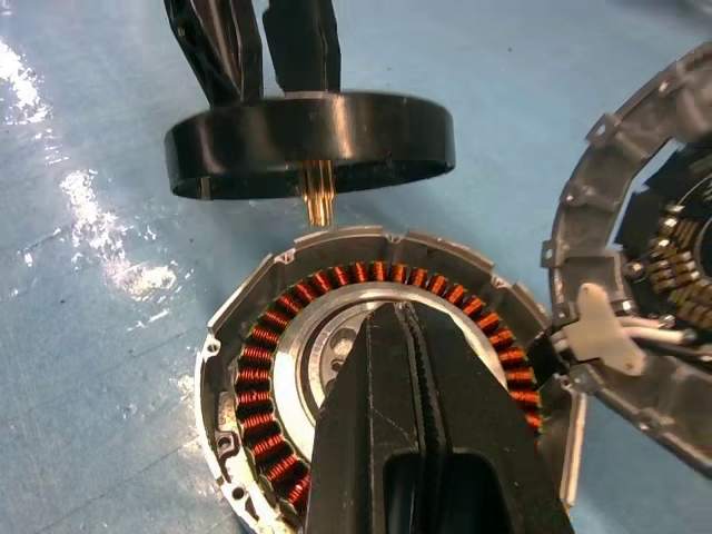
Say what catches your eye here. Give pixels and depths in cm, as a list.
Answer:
- housing [378,379]: 7.1 cm

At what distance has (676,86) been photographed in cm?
9.4

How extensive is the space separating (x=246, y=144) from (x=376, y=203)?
0.11 metres

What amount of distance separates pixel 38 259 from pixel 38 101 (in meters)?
0.13

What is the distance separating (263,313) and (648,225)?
98 mm

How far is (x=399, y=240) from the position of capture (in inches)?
5.30

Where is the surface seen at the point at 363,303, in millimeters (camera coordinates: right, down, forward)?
(3, 10, 123)

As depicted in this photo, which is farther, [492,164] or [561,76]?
[561,76]

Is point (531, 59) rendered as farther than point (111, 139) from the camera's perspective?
Yes

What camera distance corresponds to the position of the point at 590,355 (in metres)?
0.10

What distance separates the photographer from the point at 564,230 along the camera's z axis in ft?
0.38

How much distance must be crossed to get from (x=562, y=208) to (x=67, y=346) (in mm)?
157

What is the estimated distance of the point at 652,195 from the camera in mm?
100

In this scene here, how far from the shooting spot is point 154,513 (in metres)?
0.11

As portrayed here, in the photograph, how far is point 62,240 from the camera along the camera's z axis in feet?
0.56

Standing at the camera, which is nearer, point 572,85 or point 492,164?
point 492,164

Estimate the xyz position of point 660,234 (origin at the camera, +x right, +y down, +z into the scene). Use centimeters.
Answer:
(6.9, -0.8, 9.9)

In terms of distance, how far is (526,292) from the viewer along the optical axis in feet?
0.40
